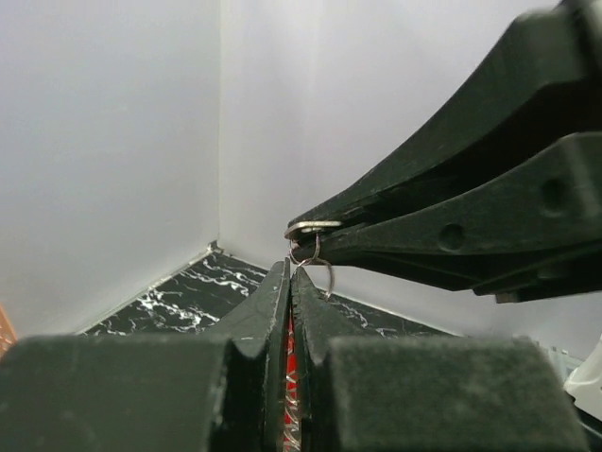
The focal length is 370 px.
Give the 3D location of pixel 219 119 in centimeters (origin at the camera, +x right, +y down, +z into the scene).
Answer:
(-19.8, -25.8, 89.8)

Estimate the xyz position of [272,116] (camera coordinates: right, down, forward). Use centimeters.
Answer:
(-6.3, -24.2, 82.3)

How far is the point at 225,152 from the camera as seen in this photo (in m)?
0.92

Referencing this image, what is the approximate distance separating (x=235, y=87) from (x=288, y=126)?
0.16m

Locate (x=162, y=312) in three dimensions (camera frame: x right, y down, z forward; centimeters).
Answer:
(-27.8, 17.4, 73.4)

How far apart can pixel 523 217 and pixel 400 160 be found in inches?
1.95

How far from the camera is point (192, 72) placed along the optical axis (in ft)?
2.59

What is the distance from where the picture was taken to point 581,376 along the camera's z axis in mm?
421

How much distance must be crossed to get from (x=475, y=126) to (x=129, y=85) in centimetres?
71.1

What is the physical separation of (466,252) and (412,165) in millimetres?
35

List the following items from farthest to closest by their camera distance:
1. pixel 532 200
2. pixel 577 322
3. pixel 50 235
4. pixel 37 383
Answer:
pixel 577 322 → pixel 50 235 → pixel 532 200 → pixel 37 383

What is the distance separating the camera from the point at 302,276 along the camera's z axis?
0.13 metres

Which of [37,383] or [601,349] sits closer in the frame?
[37,383]

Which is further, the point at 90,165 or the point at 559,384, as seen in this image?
the point at 90,165

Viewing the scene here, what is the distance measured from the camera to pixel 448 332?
80.8 cm

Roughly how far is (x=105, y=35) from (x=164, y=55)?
126 millimetres

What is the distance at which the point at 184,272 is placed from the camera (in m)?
0.87

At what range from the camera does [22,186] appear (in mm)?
555

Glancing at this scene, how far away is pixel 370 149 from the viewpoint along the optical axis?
742 millimetres

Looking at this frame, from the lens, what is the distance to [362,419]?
0.096ft

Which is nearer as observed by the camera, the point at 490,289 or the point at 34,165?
the point at 490,289

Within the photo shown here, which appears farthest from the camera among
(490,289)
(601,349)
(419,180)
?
(601,349)
